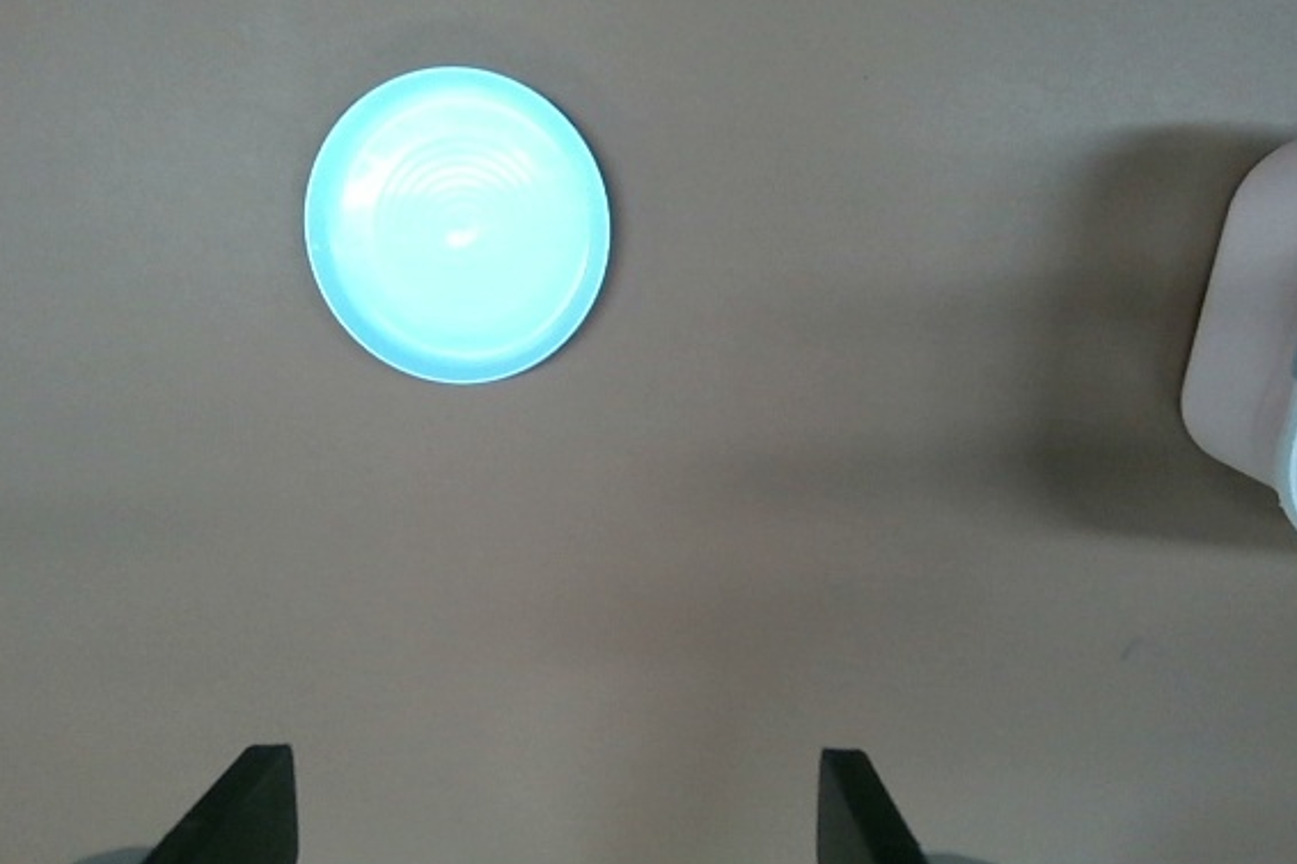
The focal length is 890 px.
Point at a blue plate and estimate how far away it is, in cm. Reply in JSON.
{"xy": [454, 200], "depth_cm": 54.6}
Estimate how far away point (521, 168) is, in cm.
53.8
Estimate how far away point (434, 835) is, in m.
0.667
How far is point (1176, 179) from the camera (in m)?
0.530
